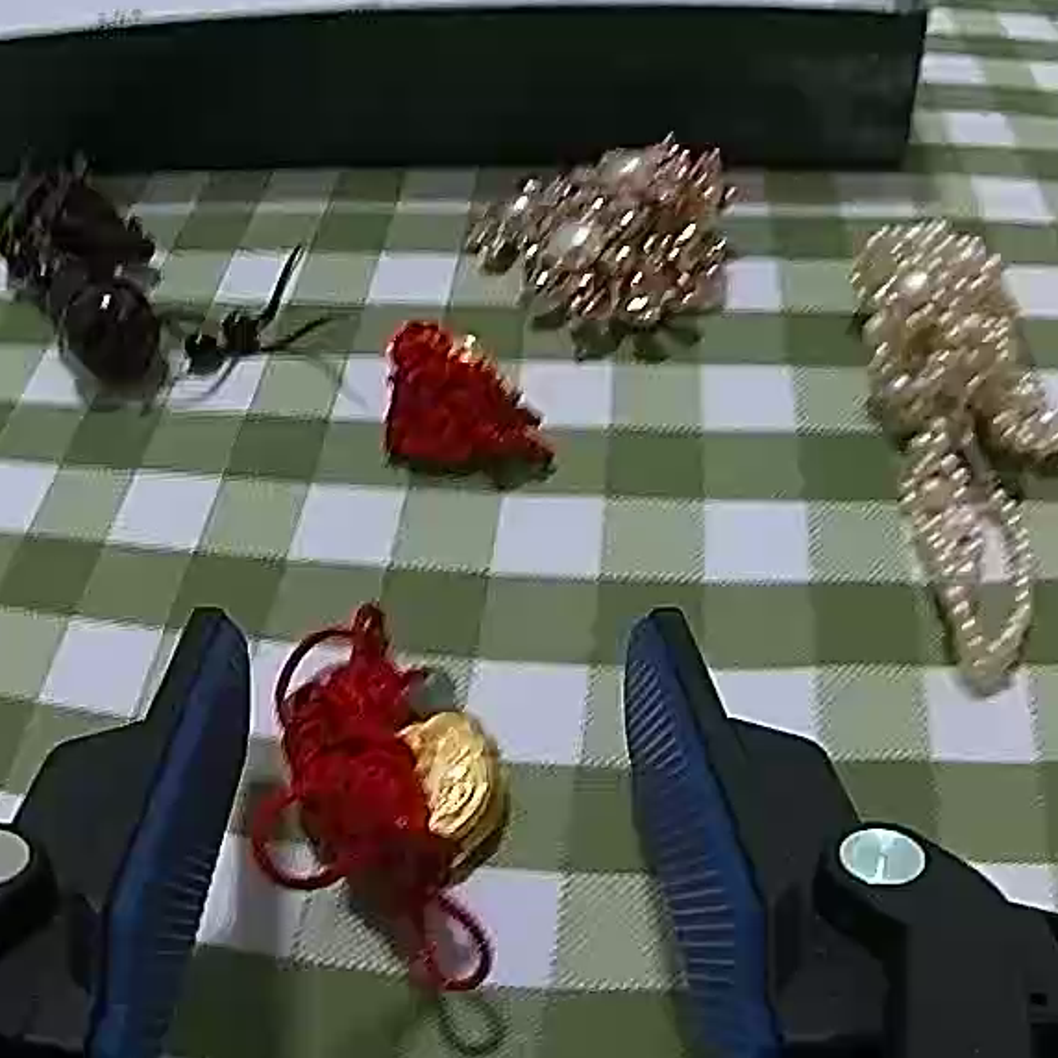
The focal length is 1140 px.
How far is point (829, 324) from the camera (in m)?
0.18
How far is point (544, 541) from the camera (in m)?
0.16
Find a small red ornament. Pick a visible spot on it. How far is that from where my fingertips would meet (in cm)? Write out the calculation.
Where the fingertips would meet: at (446, 673), depth ≈ 12.9 cm
Small red ornament: at (454, 413), depth ≈ 16.7 cm
Forward = object depth − fingertip depth = 16.7 − 12.9 = 3.8 cm
Right of the fingertips ≈ 0.1 cm
Down from the fingertips ≈ -2.9 cm
Distance = √(forward² + right² + down²) = √(3.8² + 0.1² + (-2.9)²) = 4.8 cm
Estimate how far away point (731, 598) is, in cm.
14.6
